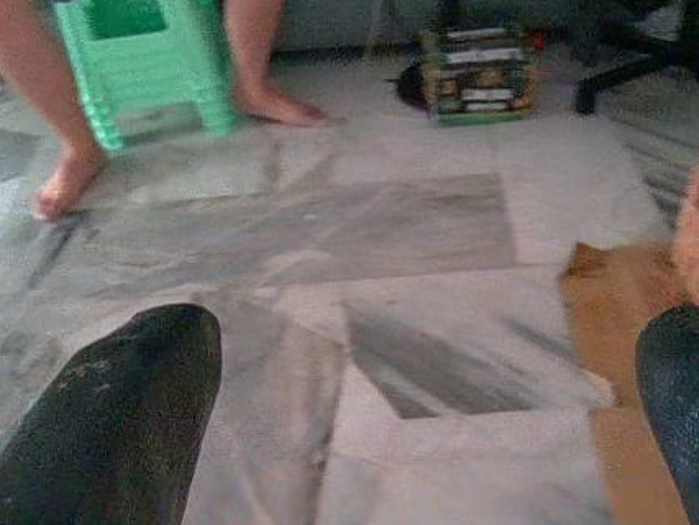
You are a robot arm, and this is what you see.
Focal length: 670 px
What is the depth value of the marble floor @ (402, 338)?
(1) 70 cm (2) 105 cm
(2)
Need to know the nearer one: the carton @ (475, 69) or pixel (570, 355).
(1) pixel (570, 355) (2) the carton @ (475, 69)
(1)
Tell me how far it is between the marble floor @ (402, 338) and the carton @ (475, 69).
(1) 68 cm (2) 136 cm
(1)
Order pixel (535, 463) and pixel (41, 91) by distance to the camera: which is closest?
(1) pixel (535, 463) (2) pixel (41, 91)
(1)
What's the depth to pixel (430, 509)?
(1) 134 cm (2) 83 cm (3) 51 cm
(2)
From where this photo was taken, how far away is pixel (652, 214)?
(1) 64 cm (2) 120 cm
(2)
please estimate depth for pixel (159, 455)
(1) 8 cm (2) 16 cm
(1)
